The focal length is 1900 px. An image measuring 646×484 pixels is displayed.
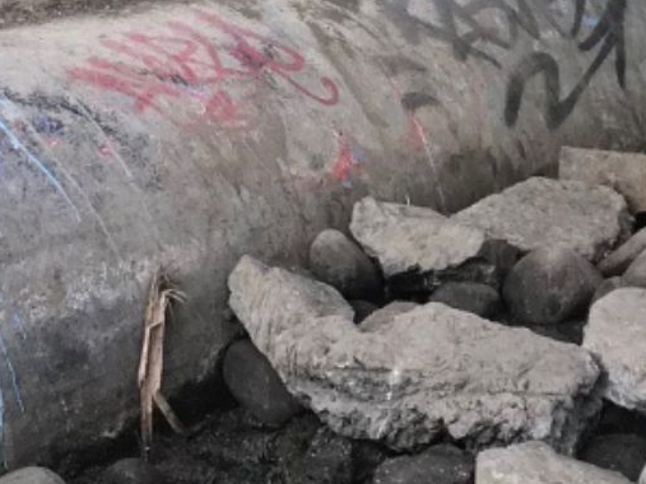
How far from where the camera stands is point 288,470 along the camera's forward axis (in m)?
4.15

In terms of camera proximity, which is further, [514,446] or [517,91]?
[517,91]

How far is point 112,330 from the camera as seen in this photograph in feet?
13.3

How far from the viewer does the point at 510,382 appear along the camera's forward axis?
399 cm

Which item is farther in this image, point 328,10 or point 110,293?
point 328,10

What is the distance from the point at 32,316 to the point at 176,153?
0.61 metres

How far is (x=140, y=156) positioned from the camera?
4.26m

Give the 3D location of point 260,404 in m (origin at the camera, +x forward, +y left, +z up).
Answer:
(4.25, 0.14, -0.36)

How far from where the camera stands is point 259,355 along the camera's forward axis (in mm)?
4284

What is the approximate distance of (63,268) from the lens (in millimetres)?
3990

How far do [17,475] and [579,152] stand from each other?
2080mm

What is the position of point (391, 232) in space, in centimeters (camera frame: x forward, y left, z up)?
(454, -16, 2)

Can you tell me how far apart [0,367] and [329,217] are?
1080 millimetres

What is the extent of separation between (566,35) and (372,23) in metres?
0.75

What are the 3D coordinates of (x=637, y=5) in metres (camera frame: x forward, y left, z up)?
(5.99, -0.98, 0.74)

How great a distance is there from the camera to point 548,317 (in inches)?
176

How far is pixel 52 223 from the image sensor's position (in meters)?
4.01

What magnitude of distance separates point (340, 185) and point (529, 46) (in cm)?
106

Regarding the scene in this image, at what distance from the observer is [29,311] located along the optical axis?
391 centimetres

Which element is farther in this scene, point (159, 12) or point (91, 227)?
point (159, 12)

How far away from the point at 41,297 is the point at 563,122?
2031 mm
